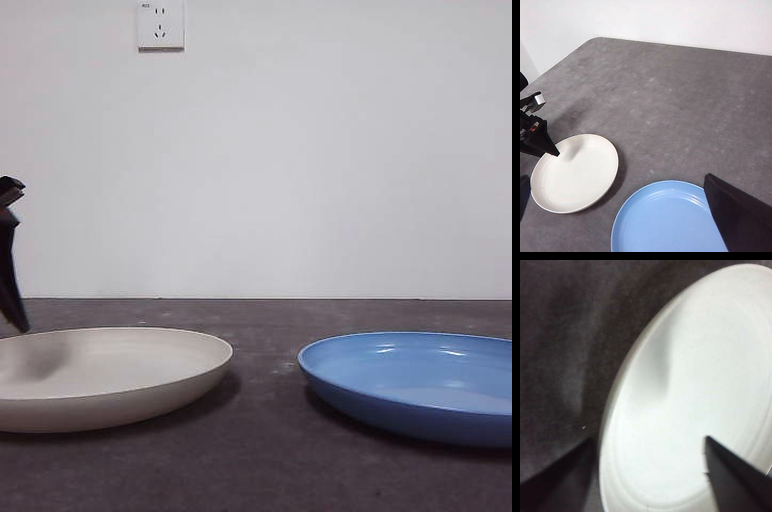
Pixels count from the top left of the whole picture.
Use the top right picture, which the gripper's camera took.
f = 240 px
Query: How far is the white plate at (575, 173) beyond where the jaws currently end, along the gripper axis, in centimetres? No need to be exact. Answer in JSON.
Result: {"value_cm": 35}
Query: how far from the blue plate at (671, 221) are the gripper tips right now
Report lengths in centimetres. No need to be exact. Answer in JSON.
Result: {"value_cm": 33}
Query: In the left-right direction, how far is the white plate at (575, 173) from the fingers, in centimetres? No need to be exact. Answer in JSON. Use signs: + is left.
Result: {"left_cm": 9}
